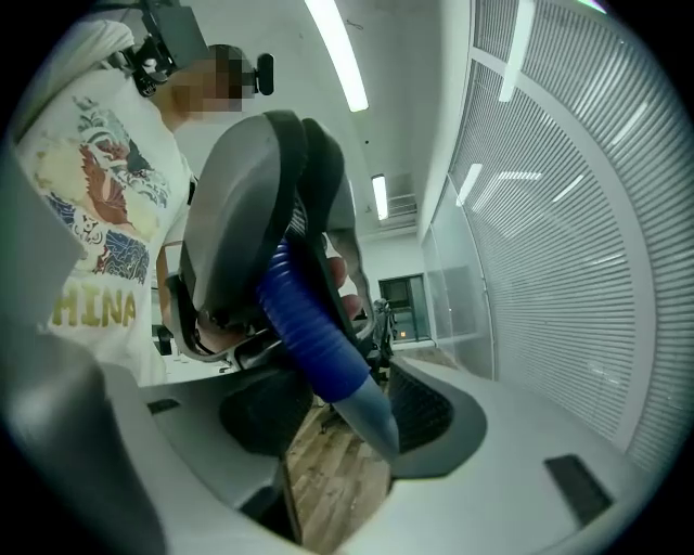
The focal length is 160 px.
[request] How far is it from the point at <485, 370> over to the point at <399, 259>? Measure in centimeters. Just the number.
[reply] 319.0
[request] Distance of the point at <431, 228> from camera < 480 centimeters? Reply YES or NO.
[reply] YES
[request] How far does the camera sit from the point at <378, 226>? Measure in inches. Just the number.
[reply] 162.9
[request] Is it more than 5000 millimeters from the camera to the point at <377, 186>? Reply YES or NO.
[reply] NO
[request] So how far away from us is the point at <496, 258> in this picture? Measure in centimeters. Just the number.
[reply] 105.4
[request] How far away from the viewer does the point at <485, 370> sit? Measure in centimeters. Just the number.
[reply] 128.2
